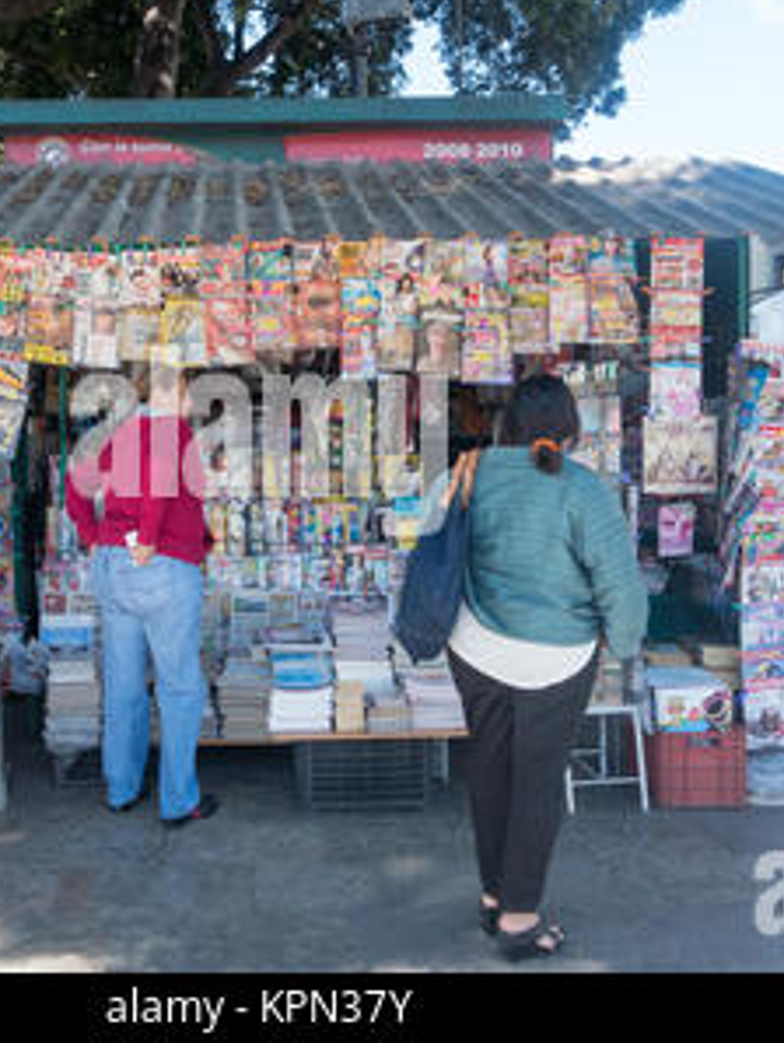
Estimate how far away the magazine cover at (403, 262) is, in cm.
510.2
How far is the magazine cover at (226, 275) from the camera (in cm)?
511.7
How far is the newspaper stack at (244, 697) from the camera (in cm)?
488.3
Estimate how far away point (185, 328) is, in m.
5.121
